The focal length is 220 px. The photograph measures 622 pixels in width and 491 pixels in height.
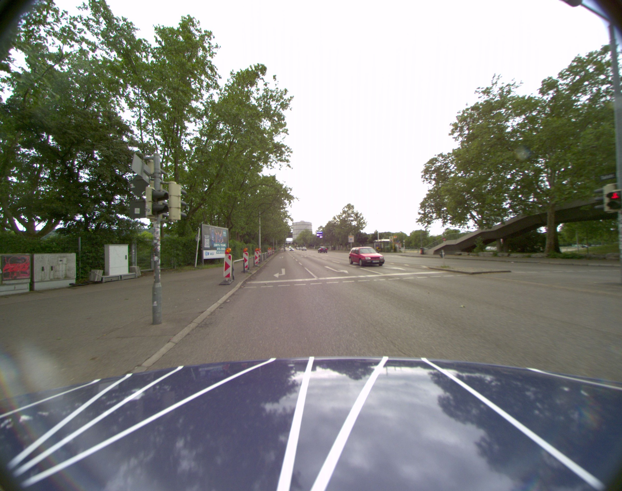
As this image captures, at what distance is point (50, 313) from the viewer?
19.4 feet

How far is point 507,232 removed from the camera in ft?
80.7

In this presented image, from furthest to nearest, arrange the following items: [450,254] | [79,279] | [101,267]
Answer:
[450,254]
[101,267]
[79,279]

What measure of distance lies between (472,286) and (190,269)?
54.5 feet

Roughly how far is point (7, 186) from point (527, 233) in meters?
51.6

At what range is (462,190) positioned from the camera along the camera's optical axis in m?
21.7

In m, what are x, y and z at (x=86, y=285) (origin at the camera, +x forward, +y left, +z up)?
(10.33, 10.67, -1.78)

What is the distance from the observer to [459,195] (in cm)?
2362

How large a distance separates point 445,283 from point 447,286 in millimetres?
555

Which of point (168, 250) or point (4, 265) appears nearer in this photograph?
point (4, 265)

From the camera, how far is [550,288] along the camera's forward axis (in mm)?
7357

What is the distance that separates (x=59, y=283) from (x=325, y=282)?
1105 cm

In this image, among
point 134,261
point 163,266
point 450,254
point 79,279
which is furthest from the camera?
point 450,254

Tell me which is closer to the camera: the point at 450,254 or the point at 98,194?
the point at 98,194

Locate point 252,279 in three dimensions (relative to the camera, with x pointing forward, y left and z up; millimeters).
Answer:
(12242, 3357, -1758)

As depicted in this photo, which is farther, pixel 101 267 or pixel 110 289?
pixel 101 267

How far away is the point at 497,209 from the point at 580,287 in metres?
14.4

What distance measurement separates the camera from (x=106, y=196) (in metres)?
11.5

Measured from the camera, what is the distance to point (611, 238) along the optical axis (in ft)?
121

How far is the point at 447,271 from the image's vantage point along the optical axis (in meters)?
11.9

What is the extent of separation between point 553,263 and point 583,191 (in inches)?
216

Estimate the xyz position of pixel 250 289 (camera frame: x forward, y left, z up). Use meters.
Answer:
(9.25, 2.62, -1.77)

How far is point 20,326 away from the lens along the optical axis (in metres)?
4.91
